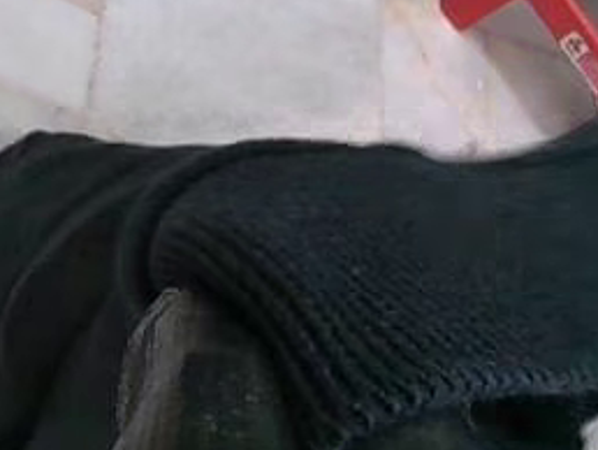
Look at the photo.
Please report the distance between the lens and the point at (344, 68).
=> It's about 105.6 centimeters away.
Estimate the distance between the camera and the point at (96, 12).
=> I'd estimate 91.3 centimeters.
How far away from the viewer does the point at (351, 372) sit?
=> About 6.6 centimeters from the camera.
